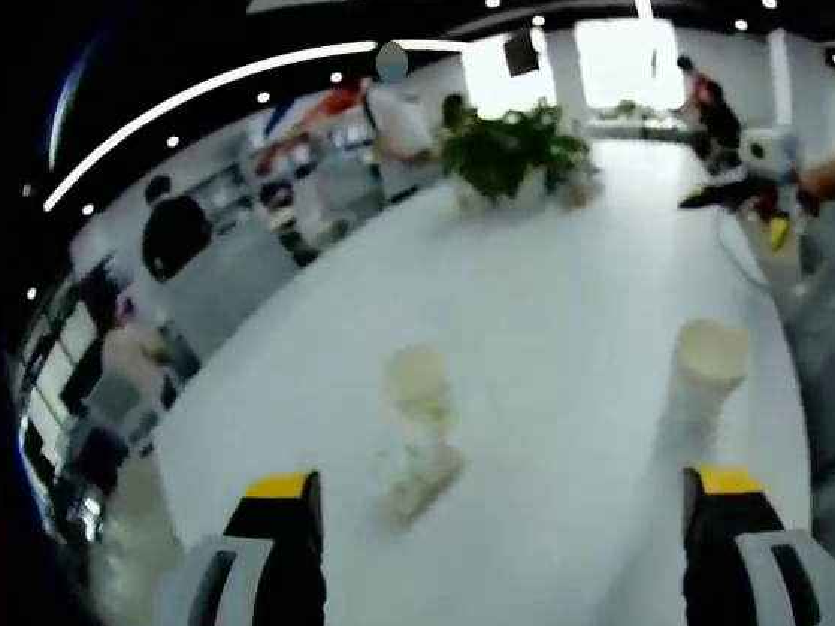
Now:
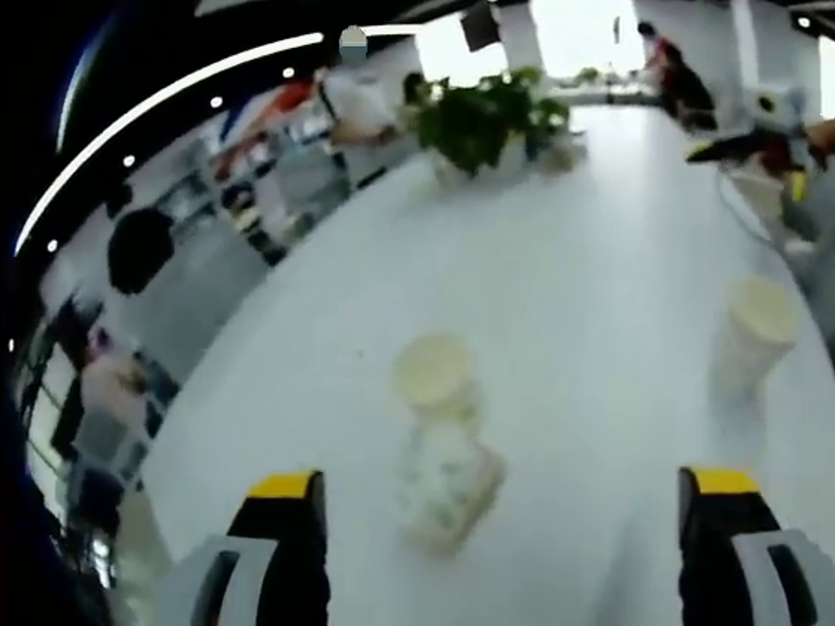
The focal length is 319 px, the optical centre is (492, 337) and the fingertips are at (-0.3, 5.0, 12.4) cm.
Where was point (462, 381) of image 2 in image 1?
[434, 386]
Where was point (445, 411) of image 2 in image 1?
[419, 410]
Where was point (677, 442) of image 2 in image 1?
[633, 465]
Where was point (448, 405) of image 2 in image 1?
[421, 404]
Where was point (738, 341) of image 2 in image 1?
[682, 378]
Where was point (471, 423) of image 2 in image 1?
[441, 424]
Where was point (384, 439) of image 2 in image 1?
[374, 433]
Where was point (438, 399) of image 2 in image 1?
[413, 398]
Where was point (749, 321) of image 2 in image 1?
[691, 361]
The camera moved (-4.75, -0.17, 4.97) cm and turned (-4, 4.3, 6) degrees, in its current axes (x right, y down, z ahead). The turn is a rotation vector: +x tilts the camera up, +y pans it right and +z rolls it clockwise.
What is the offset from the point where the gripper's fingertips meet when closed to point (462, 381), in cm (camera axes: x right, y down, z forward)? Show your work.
In image 1: (434, 386)
Lens distortion: small
Without the rotation = (434, 386) rotated by (4, -4.3, -6) degrees = (414, 371)
Parallax in x = 414 - 462 = -48 px
Pixels from centre = 414 - 492 = -78 px
Depth = (focal length * move right - pixels from centre * move ahead) / parallax = (319 * (-4.75) - (-78) * 4.97) / (-48) = (-1515.25 - (-387.66)) / (-48) = -1127.59 / (-48) = 23.5 cm
Right of the camera = (x - centre x) * depth / focal length = (462 - 492) * 23.5 / 319 = -2.2 cm
Down from the camera = (y - centre y) * depth / focal length = (381 - 337) * 23.5 / 319 = 3.2 cm
From the fingertips = (right, down, depth) - fingertips = (-2.2, 3.2, 23.5) - (-0.3, 5.0, 12.4) = (-1.9, -1.8, 11.1) cm
Between the fingers? no
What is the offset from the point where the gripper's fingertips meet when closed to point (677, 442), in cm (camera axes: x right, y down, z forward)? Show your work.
In image 1: (633, 465)
Lens distortion: too large to triangulate
Depth ≈ 23.3 cm
Right of the camera ≈ 16.1 cm
Down from the camera ≈ 9.1 cm
From the fingertips = (right, down, depth) - fingertips = (16.1, 9.1, 23.3) - (-0.3, 5.0, 12.4) = (16.4, 4.1, 10.9) cm
Between the fingers? no
